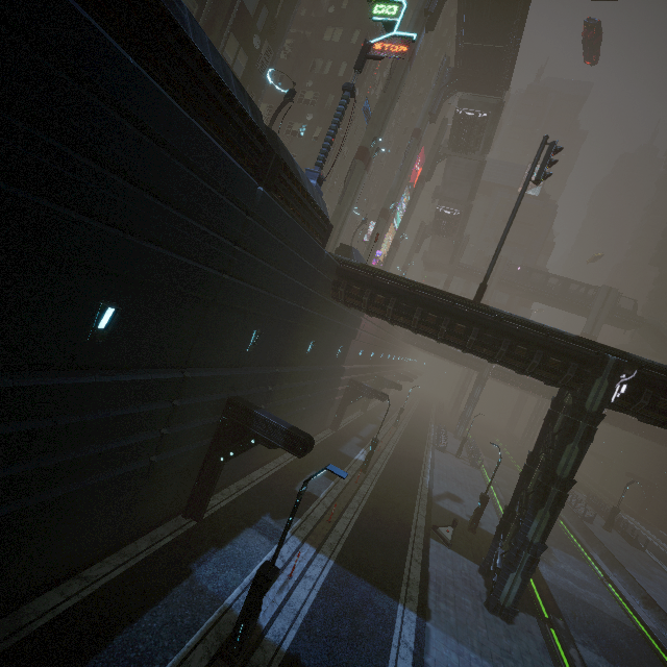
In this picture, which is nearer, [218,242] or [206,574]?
[218,242]

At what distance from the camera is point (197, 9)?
17469 mm

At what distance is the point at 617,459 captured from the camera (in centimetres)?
5712

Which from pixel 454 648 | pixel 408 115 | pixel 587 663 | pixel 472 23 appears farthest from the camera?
pixel 408 115

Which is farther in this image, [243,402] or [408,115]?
[408,115]

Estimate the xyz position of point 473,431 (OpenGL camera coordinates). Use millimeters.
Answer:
(28266, -19860, -67250)

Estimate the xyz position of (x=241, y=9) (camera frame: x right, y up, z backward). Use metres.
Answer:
(-4.97, 17.42, -17.95)

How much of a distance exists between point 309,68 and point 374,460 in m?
34.8

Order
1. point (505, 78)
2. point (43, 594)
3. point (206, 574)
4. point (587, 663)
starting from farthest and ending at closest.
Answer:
point (505, 78) → point (587, 663) → point (206, 574) → point (43, 594)

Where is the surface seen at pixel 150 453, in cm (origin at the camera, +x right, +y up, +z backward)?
(-540, -355, -984)

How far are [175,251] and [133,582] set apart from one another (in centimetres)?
940

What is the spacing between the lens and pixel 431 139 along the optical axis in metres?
62.8

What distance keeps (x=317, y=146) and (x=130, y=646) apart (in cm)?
3223

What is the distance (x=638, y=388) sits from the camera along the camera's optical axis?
1345cm

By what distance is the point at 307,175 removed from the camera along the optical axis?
14.9m

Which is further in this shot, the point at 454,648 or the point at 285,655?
the point at 454,648

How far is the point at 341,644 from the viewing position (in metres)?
10.2

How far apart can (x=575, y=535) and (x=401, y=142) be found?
51.0m

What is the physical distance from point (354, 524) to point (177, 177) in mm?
16668

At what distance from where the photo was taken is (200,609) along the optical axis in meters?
9.54

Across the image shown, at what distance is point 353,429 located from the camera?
106 ft

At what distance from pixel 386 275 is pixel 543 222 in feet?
227

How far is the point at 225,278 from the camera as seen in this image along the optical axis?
998 cm
